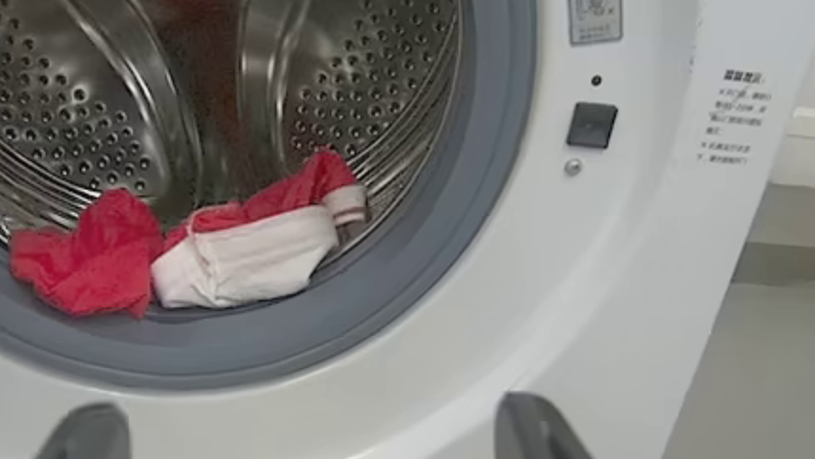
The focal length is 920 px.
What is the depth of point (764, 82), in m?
0.427
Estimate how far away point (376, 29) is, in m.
0.754
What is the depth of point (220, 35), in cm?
76.2
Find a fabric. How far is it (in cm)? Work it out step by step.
Location: (84, 268)
Opposite edges: (10, 252), (160, 252)
Size in the image = 160 - 10 = 150 px
Physical size ≈ 8.1 cm
Depth = focal length * physical size / size in the image = 920 * 8.1 / 150 = 49.7 cm
